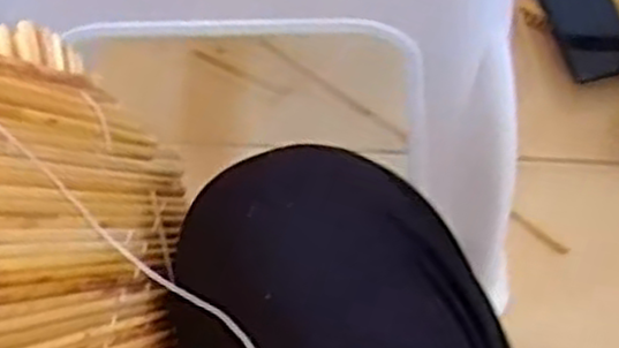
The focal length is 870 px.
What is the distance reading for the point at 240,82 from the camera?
84.6 cm

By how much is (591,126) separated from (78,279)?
594 millimetres

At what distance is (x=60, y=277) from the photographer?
289 millimetres

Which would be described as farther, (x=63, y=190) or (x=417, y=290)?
(x=417, y=290)

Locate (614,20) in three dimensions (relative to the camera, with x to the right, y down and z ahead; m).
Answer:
(0.292, -0.148, 0.815)

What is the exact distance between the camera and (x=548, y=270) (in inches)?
30.23

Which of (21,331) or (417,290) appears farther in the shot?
(417,290)

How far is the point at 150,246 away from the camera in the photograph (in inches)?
14.17

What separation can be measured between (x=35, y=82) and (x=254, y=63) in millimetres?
570

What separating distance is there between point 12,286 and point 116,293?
0.06 meters

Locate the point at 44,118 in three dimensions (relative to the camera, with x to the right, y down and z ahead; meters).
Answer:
(-0.089, -0.019, 0.300)

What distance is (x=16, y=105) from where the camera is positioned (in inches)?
11.27

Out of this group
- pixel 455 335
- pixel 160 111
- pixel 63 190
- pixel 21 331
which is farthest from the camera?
pixel 160 111

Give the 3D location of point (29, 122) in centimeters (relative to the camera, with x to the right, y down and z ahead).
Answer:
(-9.1, -1.7, 29.1)

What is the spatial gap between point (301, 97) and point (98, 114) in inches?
20.14

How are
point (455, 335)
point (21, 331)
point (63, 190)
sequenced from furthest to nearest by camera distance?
point (455, 335)
point (63, 190)
point (21, 331)

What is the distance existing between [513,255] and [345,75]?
234 millimetres

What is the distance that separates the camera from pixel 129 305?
33.2 cm

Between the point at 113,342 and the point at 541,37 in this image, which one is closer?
the point at 113,342

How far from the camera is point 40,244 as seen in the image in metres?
0.28

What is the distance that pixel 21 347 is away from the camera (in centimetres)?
26.2

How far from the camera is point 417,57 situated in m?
0.42

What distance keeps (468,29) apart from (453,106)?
0.170ft
